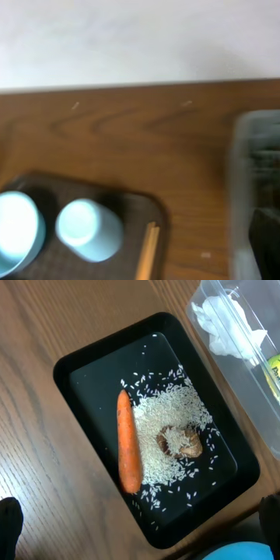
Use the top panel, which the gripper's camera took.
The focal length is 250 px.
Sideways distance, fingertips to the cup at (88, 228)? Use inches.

1.6 in to the left.

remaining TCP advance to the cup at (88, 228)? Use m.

0.158 m in the pointing direction.

